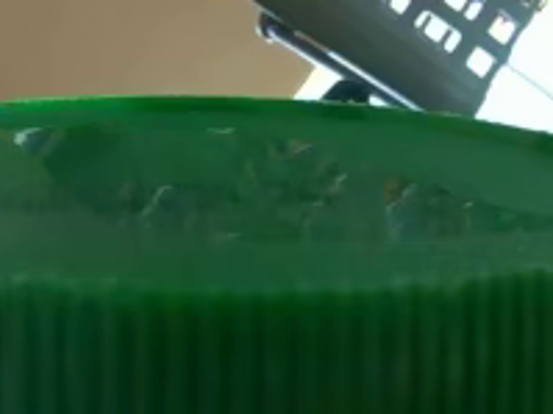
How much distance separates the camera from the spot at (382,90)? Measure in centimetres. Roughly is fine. approx. 47 centimeters
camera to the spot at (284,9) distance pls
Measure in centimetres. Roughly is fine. approx. 44 centimeters
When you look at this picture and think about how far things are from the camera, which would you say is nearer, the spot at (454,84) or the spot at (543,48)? the spot at (454,84)
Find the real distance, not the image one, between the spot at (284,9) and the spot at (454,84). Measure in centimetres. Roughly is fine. approx. 11 centimeters
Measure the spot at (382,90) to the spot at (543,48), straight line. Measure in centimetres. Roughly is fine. approx. 204 centimeters
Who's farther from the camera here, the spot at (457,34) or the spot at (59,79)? the spot at (59,79)
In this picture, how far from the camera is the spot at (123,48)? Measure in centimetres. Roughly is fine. approx. 92 centimeters
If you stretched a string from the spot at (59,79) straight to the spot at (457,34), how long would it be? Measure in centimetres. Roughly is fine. approx. 54 centimeters
